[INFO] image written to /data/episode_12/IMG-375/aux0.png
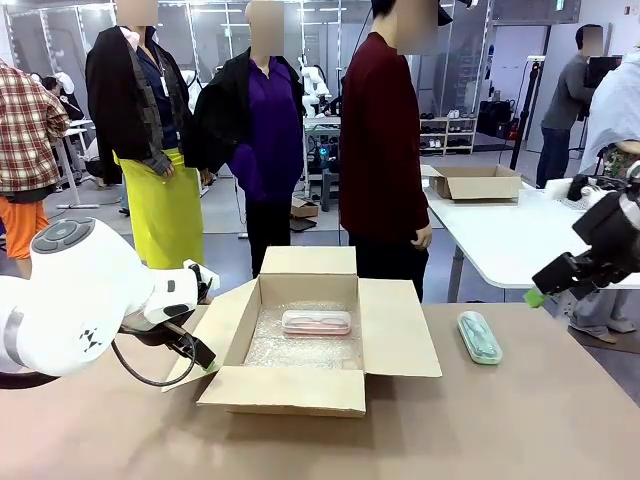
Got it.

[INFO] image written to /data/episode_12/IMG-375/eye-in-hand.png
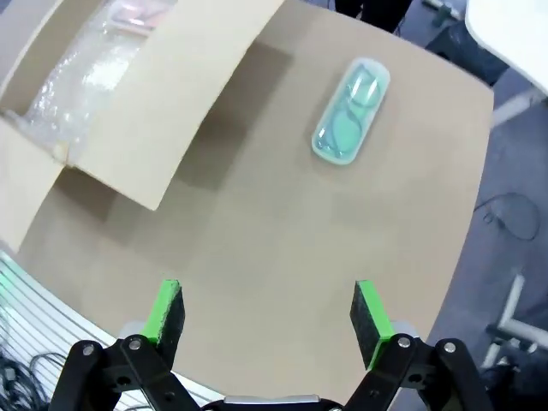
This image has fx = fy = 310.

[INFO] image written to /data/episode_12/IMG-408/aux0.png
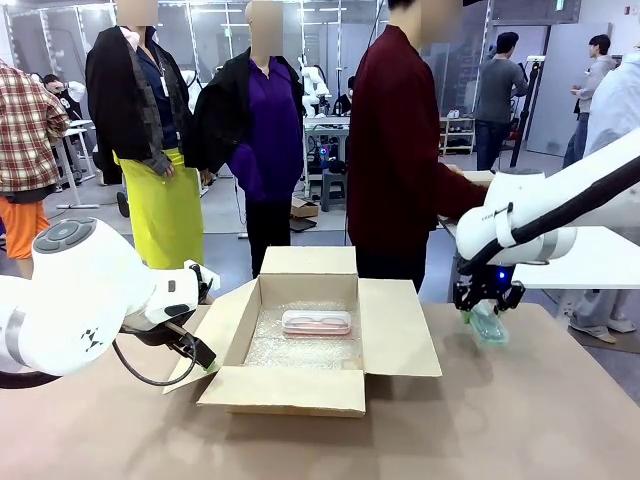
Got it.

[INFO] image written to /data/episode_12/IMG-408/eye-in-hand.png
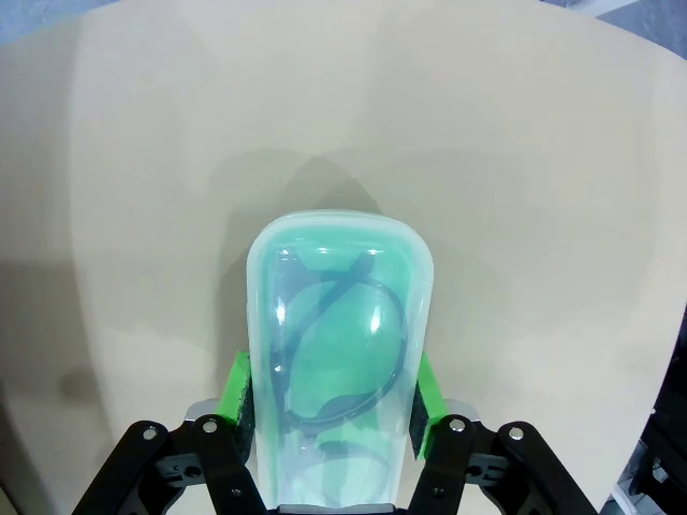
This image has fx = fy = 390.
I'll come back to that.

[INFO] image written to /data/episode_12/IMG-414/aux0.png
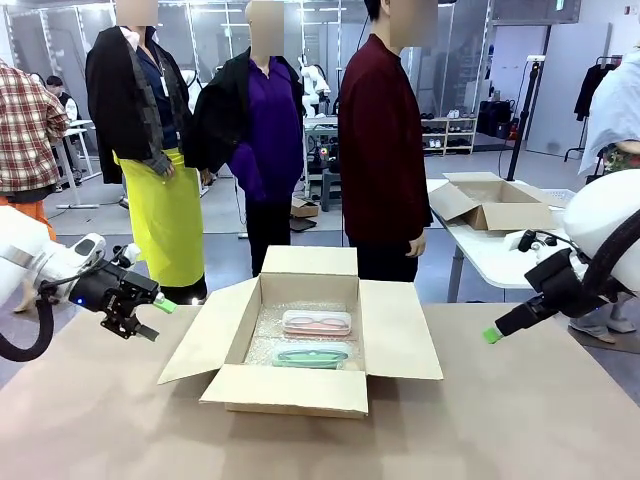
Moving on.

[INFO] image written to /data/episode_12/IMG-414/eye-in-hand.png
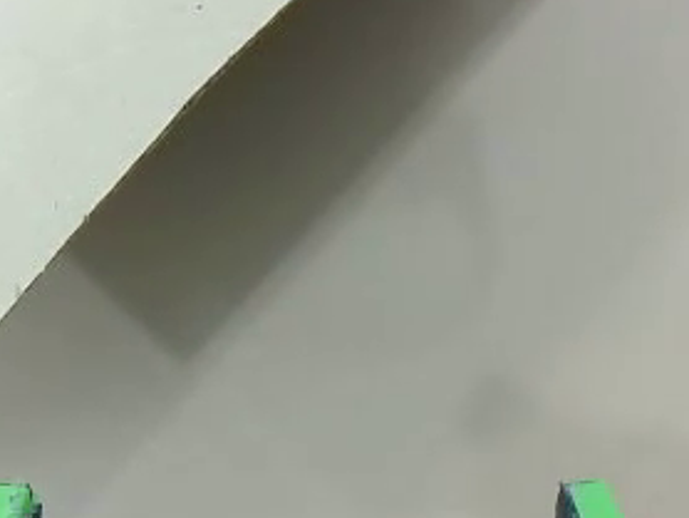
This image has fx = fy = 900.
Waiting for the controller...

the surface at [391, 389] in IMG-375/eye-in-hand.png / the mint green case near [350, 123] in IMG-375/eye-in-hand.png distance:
14.0 inches
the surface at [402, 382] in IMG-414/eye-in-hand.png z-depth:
11.8 inches
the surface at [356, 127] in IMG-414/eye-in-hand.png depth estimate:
12.5 inches
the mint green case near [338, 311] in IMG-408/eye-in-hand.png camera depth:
4.7 inches
